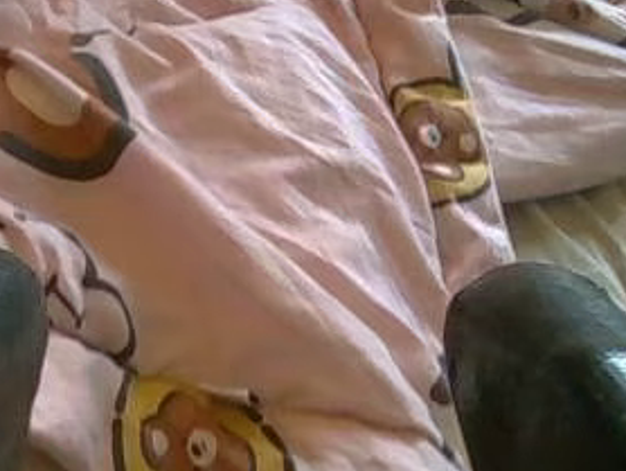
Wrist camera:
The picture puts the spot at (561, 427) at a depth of 7.7 centimetres.
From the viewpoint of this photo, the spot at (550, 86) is 55.2 centimetres away.
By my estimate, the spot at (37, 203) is 35.4 centimetres from the camera.
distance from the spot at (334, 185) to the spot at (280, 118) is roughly 4.1 centimetres
